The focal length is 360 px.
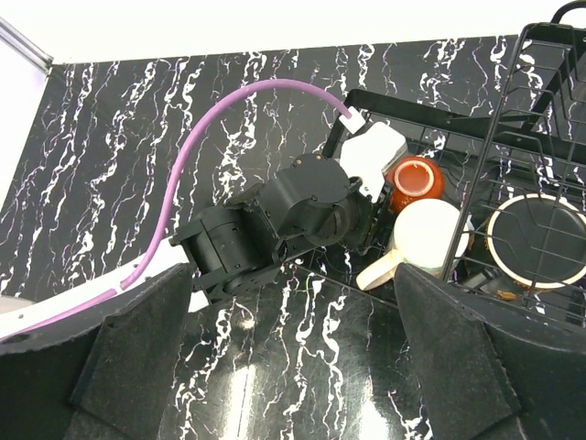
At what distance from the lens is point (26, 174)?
75.2 cm

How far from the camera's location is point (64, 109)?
0.78 m

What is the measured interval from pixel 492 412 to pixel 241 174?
0.59m

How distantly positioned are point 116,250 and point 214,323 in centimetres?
23.8

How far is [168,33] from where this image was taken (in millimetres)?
736

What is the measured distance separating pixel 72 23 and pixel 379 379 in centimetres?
90.0

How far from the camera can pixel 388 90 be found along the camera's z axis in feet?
2.03

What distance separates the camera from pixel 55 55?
0.85 meters

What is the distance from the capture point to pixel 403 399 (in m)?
0.48

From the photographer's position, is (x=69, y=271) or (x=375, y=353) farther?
(x=69, y=271)

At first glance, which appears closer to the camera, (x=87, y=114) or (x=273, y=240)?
(x=273, y=240)

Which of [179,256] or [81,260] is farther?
[81,260]

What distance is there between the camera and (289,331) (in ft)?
1.77

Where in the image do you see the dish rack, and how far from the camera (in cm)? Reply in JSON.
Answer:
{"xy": [420, 111], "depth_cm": 52.5}

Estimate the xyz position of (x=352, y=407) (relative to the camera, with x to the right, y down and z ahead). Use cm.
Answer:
(7.8, 25.2, 49.1)

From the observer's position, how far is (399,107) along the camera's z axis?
54.1cm

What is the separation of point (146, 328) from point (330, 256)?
1.523ft

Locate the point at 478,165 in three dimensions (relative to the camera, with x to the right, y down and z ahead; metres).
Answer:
(0.151, -0.049, 0.297)
